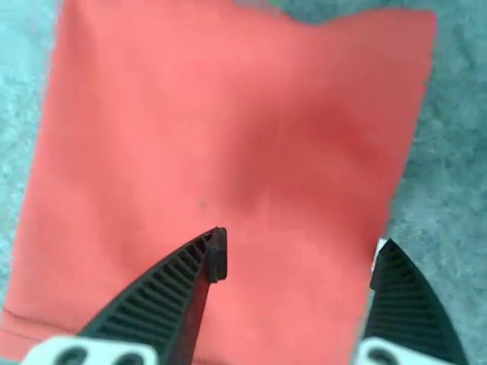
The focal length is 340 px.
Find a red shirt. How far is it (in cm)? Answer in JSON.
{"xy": [229, 137], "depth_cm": 14.6}
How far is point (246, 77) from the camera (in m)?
0.146
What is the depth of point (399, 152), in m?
0.140
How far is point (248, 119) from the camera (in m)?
0.144
